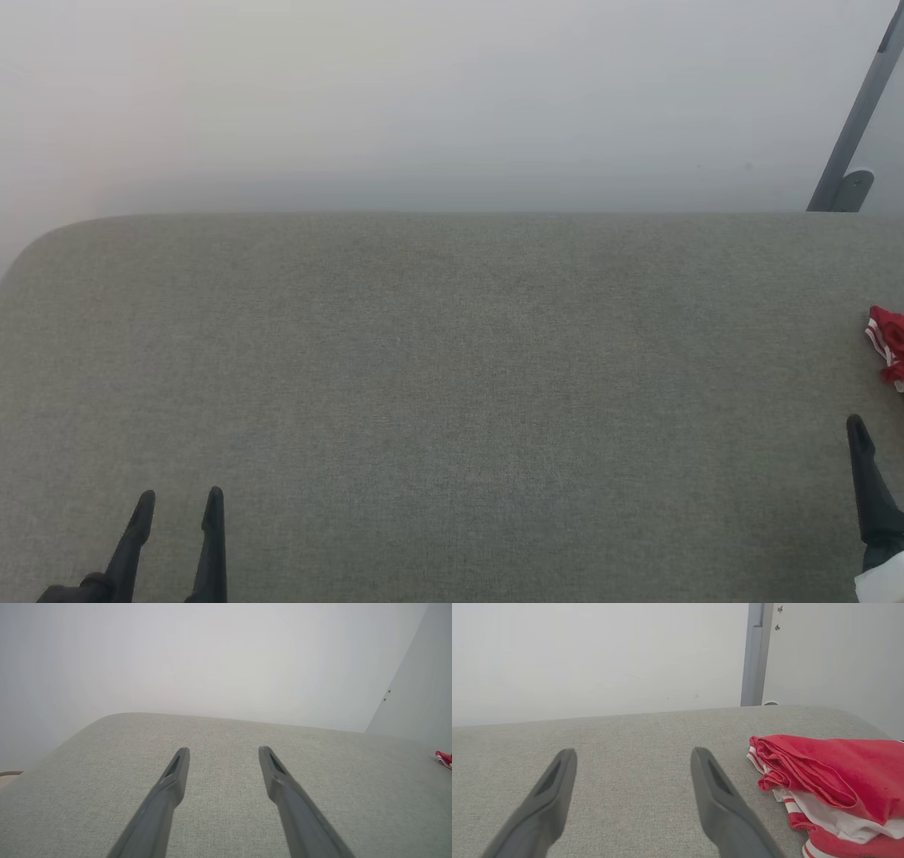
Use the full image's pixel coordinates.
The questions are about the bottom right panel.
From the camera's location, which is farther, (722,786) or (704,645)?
(704,645)

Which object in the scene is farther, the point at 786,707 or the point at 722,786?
the point at 786,707

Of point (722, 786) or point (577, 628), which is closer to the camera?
point (722, 786)

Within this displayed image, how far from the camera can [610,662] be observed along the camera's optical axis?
0.629m

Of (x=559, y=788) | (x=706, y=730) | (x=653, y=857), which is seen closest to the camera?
(x=559, y=788)

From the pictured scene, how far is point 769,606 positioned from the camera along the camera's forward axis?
24.51 inches

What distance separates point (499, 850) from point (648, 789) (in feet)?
0.855

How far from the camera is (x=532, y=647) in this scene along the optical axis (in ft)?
1.909

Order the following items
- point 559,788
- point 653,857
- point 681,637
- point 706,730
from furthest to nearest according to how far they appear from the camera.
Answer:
point 681,637, point 706,730, point 653,857, point 559,788

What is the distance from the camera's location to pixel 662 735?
0.416 metres

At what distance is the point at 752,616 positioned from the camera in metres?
0.630

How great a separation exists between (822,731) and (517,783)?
1.360 feet

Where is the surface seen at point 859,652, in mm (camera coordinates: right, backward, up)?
(413, -704, 180)

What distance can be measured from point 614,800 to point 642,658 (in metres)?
0.409

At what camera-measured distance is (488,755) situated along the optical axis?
14.85 inches

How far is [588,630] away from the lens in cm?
58.6

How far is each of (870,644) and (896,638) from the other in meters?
0.061

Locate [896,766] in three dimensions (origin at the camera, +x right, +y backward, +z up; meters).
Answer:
(0.188, -0.279, -0.030)

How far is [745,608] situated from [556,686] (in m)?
0.463

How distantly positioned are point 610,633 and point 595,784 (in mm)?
392

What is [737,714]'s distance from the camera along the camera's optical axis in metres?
0.481

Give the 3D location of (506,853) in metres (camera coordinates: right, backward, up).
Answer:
(-0.039, -0.062, -0.029)

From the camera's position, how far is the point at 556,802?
0.079 metres
